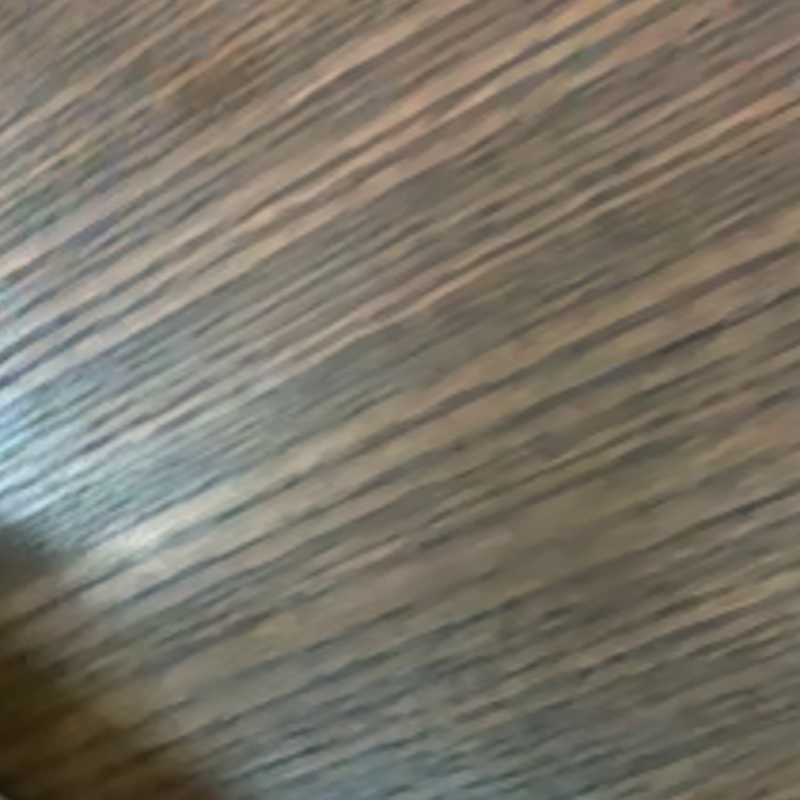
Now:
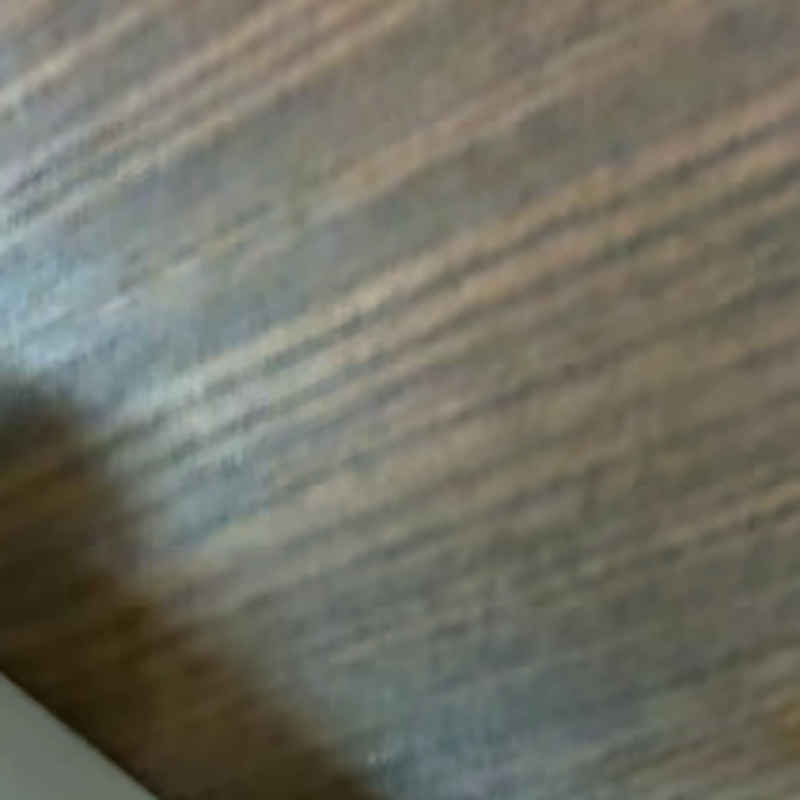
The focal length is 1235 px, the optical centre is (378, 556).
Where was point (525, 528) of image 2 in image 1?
[451, 655]
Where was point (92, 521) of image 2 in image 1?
[63, 654]
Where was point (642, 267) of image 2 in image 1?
[544, 429]
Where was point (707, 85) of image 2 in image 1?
[592, 276]
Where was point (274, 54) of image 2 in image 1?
[217, 250]
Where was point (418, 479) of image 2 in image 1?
[356, 614]
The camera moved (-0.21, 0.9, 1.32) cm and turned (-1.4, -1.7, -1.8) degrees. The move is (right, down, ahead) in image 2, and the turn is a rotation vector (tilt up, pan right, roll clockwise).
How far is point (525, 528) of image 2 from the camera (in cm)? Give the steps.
Same point in image 1: (451, 655)
Lens distortion: small
Corrected for the turn = (451, 655) rotated by (1.4, 1.7, 1.8) degrees = (485, 628)
Shift in y = 628 - 528 = 100 px
Pixels from centre = 628 - 556 = 72 px
Depth = (focal length · move down - pixels from centre · move ahead) / shift = (1235 · 0.9 - 72 · 1.32) / 100 = (1111.5 - 95.04) / 100 = 1016.46 / 100 = 10.2 cm
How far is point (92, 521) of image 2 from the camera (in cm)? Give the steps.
Same point in image 1: (63, 654)
Lens distortion: small
Corrected for the turn = (63, 654) rotated by (1.4, 1.7, 1.8) degrees = (100, 614)
Shift in y = 614 - 521 = 93 px
Pixels from centre = 614 - 556 = 58 px
Depth = (focal length · move down - pixels from centre · move ahead) / shift = (1235 · 0.9 - 58 · 1.32) / 93 = (1111.5 - 76.56) / 93 = 1034.94 / 93 = 11.1 cm
